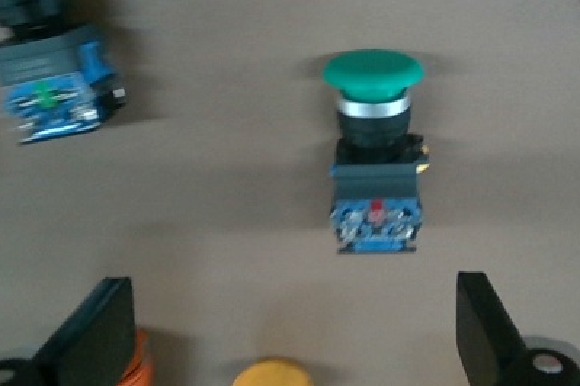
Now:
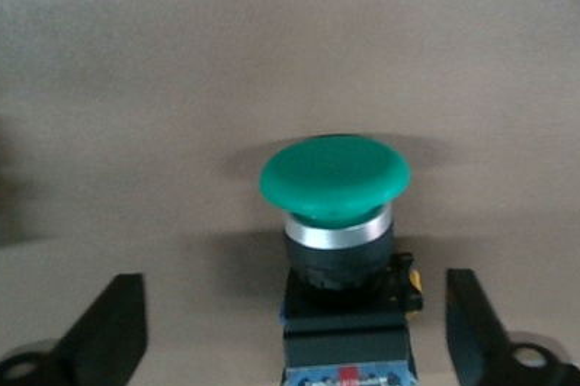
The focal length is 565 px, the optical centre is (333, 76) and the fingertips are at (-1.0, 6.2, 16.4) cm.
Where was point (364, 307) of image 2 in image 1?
[389, 161]
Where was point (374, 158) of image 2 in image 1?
[400, 61]
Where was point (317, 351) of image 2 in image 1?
[357, 190]
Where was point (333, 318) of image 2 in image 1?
[368, 167]
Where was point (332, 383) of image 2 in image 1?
[365, 213]
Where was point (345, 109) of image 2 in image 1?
[380, 32]
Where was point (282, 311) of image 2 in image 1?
[333, 165]
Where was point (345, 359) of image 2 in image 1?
[375, 195]
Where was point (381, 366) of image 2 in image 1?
[399, 201]
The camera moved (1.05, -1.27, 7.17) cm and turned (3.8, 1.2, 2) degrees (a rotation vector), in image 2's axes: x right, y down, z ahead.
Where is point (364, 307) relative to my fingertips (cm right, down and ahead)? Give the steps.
In image 1: (389, 161)
Lens distortion: small
Without the rotation = (389, 161) rotated by (-3.8, -1.2, -2) degrees = (381, 198)
Disparity in y = 198 - 307 = -109 px
Pixels from centre = 198 - 76 = 122 px
Depth = (focal length · move down - pixels from centre · move ahead) / disparity = (565 · (-1.27) - 122 · 7.17) / (-109) = (-717.55 - 874.74) / (-109) = -1592.29 / (-109) = 14.6 cm
Right of the camera = (x - centre x) · depth / focal length = (364 - 333) · 14.6 / 565 = 0.8 cm
Down from the camera = (y - centre y) · depth / focal length = (307 - 76) · 14.6 / 565 = 6.0 cm
Offset = (right, down, depth) - fingertips = (0.8, 6.0, 14.6) - (-1.0, 6.2, 16.4) = (1.8, -0.2, -1.8) cm
Between the fingers? yes
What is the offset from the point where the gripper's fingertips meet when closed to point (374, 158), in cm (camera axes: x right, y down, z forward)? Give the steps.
In image 1: (400, 61)
Lens distortion: small
Without the rotation = (400, 61) rotated by (-3.8, -1.2, -2) degrees = (388, 96)
Disparity in y = 96 - 158 = -62 px
Pixels from centre = 96 - 76 = 20 px
Depth = (focal length · move down - pixels from centre · move ahead) / disparity = (565 · (-1.27) - 20 · 7.17) / (-62) = (-717.55 - 143.4) / (-62) = -860.95 / (-62) = 13.9 cm
Right of the camera = (x - centre x) · depth / focal length = (374 - 333) · 13.9 / 565 = 1.0 cm
Down from the camera = (y - centre y) · depth / focal length = (158 - 76) · 13.9 / 565 = 2.0 cm
Offset = (right, down, depth) - fingertips = (1.0, 2.0, 13.9) - (-1.0, 6.2, 16.4) = (2.0, -4.2, -2.5) cm
Between the fingers? no
